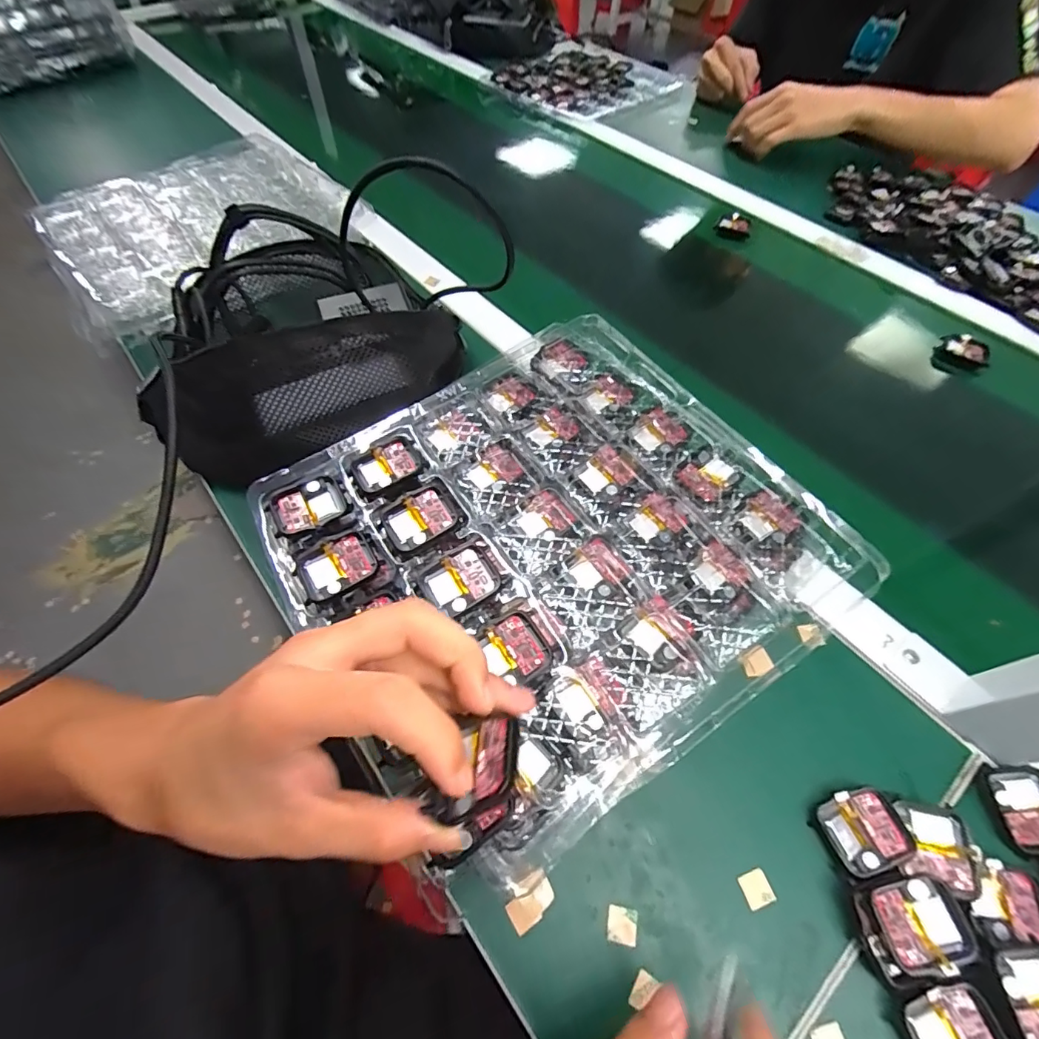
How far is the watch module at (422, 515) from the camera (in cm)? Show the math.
Edges: (387, 538), (453, 500)
True size ≈ 4.8 cm
Size in the image = sqrt((453 - 387)^2 + (538 - 500)^2) = 76 px
Focal length ≈ 480 px
Depth = focal length * true size / size in the image = 480 * 4.8 / 76 = 30.3 cm
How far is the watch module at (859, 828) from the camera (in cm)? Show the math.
Edges: (839, 791), (888, 871)
True size ≈ 5.4 cm
Size in the image = sqrt((888 - 839)^2 + (871 - 791)^2) = 94 px
Depth = focal length * true size / size in the image = 480 * 5.4 / 94 = 27.6 cm
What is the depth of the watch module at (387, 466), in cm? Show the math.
Edges: (355, 482), (416, 451)
True size ≈ 4.6 cm
Size in the image = sqrt((416 - 355)^2 + (482 - 451)^2) = 68 px
Depth = focal length * true size / size in the image = 480 * 4.6 / 68 = 32.5 cm
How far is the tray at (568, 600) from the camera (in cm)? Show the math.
Edges: (467, 860), (860, 535)
True size ≈ 31.9 cm
Size in the image = sqrt((860 - 467)^2 + (860 - 535)^2) = 510 px
Depth = focal length * true size / size in the image = 480 * 31.9 / 510 = 30.0 cm
